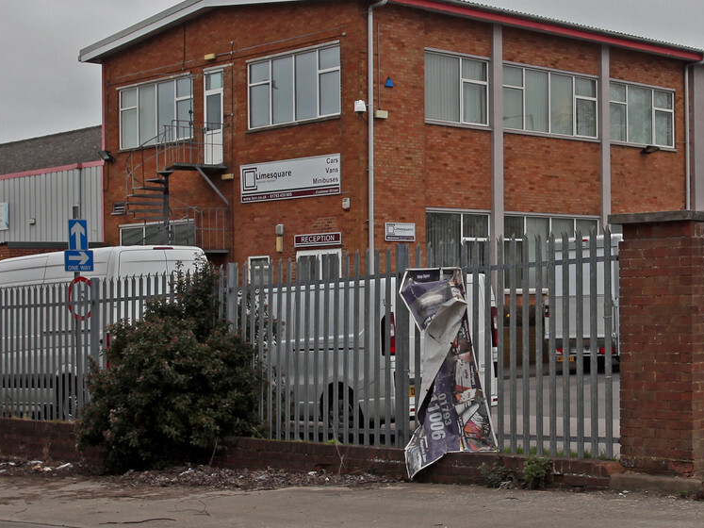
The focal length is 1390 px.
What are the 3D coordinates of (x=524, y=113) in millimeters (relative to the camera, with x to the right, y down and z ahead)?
(4366, -3806, 34801)

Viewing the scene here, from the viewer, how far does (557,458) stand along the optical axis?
10.8 m

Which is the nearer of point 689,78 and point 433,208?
point 433,208

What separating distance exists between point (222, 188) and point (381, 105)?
567cm

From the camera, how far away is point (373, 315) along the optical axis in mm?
12214

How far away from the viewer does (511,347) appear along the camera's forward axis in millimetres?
11296

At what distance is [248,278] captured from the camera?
14.0 m

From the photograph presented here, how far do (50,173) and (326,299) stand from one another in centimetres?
3214

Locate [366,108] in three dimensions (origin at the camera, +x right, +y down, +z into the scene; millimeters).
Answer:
(327, -3494, 31207)

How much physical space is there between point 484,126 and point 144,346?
69.4ft

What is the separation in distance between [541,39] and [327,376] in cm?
2386

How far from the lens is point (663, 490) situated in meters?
10.1

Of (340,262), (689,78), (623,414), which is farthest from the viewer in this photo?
(689,78)

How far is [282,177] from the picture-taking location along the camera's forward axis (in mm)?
33404

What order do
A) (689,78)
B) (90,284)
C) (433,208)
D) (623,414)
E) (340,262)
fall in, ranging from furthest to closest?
(689,78) > (433,208) > (90,284) > (340,262) > (623,414)

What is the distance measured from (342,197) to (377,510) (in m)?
21.6

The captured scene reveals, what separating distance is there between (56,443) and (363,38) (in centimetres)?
1778

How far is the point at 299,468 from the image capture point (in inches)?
507

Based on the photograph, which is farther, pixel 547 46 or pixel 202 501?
pixel 547 46

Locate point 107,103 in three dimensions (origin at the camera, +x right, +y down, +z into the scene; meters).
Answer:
(-6.75, -4.49, 39.18)

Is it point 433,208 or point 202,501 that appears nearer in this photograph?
point 202,501

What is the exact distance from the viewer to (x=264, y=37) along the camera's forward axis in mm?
33864

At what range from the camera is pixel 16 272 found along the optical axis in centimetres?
2035
